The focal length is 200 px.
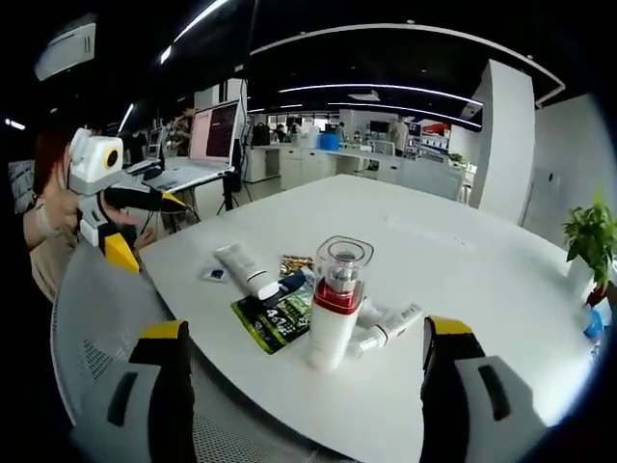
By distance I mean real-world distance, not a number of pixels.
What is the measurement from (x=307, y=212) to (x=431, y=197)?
72.1cm

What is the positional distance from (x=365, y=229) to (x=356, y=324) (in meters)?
0.329

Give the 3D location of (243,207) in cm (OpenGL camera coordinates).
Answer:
(-21.8, 7.8, -66.7)

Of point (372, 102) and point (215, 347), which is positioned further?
point (372, 102)

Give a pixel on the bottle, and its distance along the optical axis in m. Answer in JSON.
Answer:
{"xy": [337, 299], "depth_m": 0.149}

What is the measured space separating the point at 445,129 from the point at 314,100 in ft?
11.970

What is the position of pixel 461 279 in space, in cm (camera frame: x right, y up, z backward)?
(33.9, -10.7, -34.3)

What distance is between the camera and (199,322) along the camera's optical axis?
250mm

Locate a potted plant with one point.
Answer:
(588,236)

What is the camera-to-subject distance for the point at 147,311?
0.812 feet

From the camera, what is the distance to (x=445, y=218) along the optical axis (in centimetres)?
65.5

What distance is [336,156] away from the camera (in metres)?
2.985

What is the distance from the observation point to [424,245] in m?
0.475

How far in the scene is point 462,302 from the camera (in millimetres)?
284

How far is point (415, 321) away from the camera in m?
0.262

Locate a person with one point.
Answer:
[43,222]

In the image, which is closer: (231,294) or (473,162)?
(231,294)

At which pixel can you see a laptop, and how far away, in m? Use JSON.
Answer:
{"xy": [212, 135], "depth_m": 0.630}

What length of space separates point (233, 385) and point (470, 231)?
79.7 centimetres

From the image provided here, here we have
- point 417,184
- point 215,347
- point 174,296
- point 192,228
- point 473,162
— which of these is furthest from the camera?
point 473,162

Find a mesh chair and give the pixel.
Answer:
[96, 318]

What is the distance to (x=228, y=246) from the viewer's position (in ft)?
1.461
